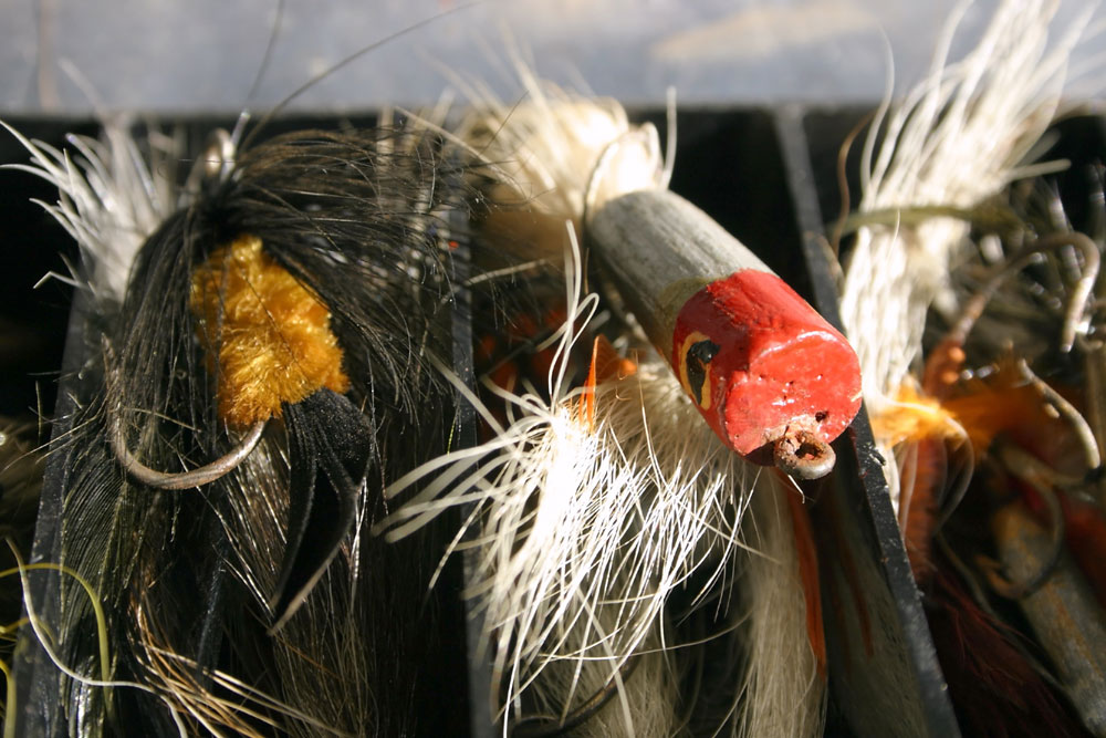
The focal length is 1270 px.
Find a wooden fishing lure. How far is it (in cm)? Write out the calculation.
Location: (730, 331)
Endpoints: (615, 198), (832, 466)
Size in pixels = √((832 − 615)² + (466 − 198)²) = 345 px
Actual size ≈ 2.6 cm
Depth = focal length × actual size / size in pixels = 1270 × 2.6 / 345 = 9.6 cm
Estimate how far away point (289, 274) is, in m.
0.110
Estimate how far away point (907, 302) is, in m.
0.128
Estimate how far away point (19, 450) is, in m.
0.115
